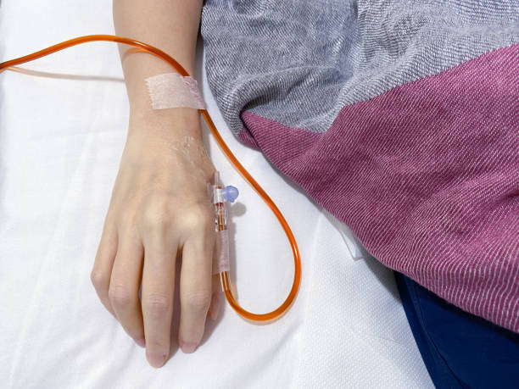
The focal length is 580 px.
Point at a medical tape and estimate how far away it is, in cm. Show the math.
Pixel: (174, 91)
Edges: (147, 86), (203, 99)
Span in the image = √((203 - 147)² + (99 - 86)²) = 57 px
Real span ≈ 4.1 cm
Distance = focal length · real span / span in the image = 580 · 4.1 / 57 = 41.7 cm
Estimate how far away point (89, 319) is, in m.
0.36
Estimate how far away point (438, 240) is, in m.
0.33
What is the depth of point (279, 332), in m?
0.37
